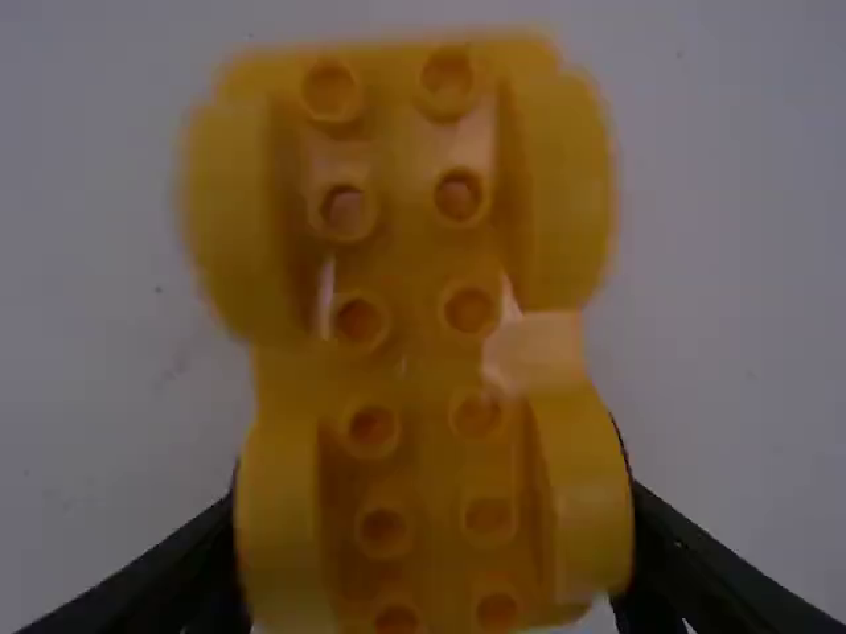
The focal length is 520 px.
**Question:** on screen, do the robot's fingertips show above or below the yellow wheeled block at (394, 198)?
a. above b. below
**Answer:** b

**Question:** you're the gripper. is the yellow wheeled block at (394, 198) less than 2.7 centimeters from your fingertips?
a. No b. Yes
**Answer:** a

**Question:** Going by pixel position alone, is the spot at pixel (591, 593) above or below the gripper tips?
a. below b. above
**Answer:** a

